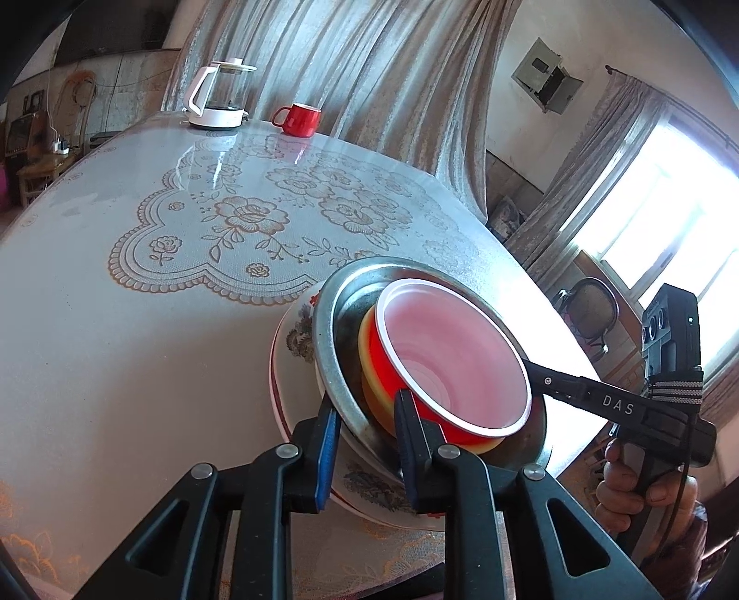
the metal bowl at pixel column 329, row 319 depth (from camera): 145 millimetres
measured depth of the table at pixel column 139, row 346: 144 millimetres
